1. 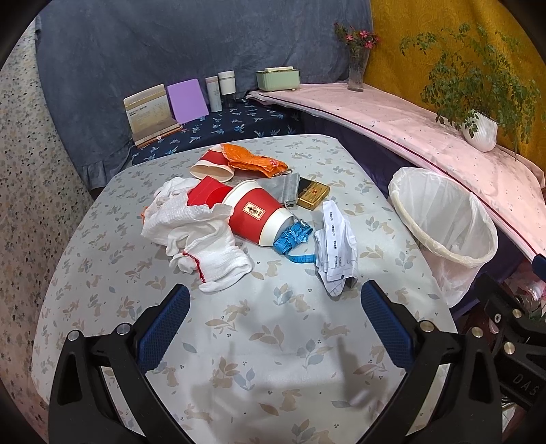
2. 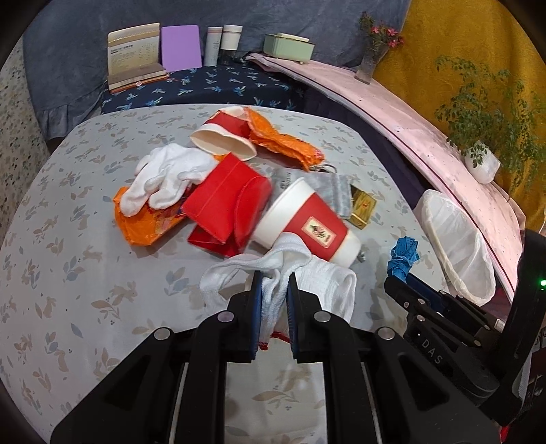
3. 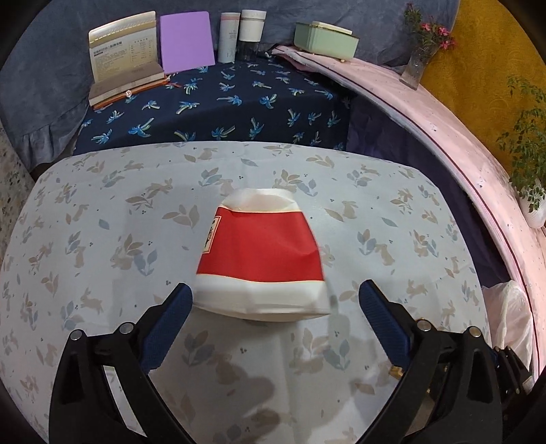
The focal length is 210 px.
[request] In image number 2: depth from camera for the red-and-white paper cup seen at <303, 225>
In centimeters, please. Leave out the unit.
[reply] 17.4
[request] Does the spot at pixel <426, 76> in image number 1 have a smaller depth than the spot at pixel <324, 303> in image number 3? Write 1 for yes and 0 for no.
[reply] 0
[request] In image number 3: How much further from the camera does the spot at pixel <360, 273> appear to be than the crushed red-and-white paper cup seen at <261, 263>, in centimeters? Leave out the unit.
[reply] 4.3
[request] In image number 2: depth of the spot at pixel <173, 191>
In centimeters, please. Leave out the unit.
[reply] 17.4
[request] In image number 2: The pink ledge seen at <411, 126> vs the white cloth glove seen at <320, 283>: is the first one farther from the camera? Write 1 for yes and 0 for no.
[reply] 1
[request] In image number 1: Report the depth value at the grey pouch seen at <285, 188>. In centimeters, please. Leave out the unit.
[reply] 32.4
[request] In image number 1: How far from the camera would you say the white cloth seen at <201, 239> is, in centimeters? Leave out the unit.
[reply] 22.7
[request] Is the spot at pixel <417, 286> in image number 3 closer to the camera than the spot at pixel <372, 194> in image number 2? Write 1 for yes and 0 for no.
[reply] 1
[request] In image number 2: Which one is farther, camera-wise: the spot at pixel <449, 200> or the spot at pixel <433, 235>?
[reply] spot at pixel <449, 200>
